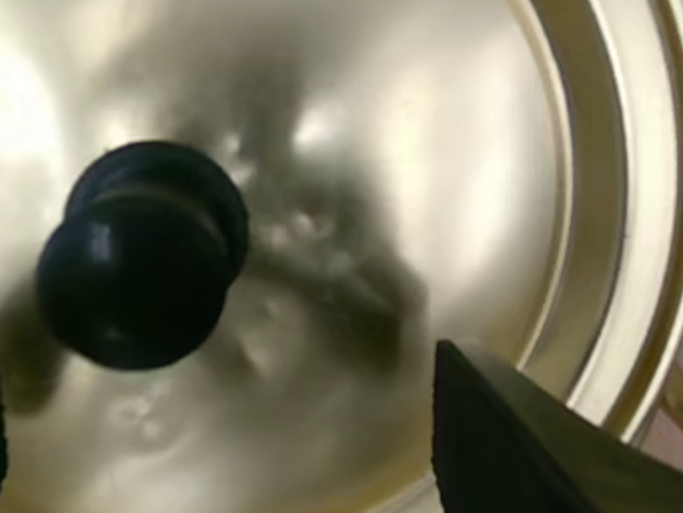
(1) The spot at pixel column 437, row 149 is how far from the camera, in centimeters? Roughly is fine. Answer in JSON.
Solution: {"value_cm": 15}
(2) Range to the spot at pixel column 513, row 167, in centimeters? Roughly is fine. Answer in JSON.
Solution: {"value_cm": 15}
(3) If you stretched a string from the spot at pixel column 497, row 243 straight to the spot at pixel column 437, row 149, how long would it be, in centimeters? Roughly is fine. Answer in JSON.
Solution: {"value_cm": 2}
